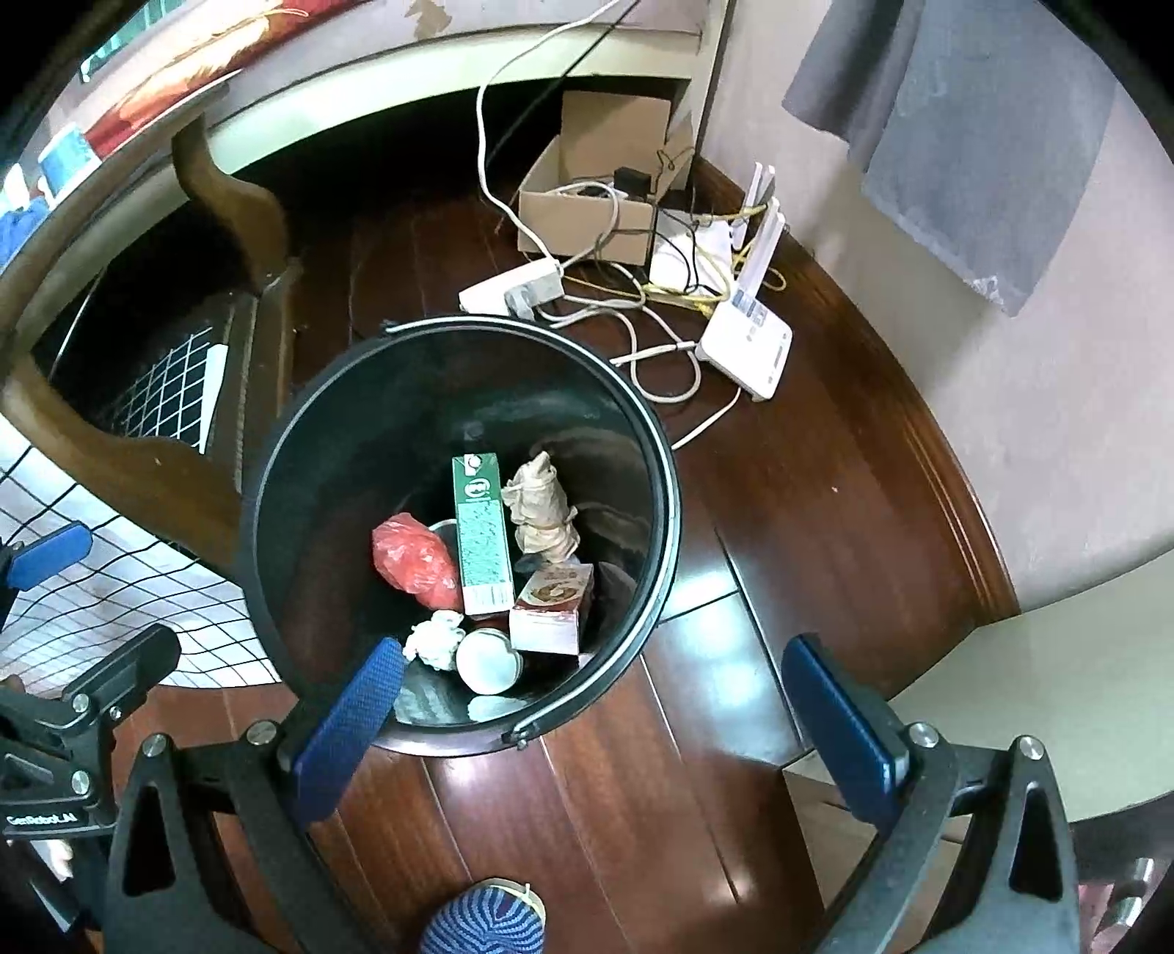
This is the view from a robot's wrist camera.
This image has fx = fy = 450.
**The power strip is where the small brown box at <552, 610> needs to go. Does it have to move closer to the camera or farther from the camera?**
Farther

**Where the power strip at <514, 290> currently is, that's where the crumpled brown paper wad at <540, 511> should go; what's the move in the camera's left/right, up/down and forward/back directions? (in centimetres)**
Left: 5.7 cm, then up: 27.7 cm, then forward: 16.3 cm

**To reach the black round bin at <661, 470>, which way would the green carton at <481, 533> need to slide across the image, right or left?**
Right

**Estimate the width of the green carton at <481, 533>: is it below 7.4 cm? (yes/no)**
Yes

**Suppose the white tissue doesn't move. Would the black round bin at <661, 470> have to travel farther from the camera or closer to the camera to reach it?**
Farther

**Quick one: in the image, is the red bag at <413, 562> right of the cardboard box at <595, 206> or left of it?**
Left

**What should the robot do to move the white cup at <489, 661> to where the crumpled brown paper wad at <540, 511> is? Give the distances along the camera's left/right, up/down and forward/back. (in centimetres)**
Right: 3.9 cm, then up: 11.6 cm, then forward: 2.9 cm

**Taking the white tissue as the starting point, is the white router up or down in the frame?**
Up

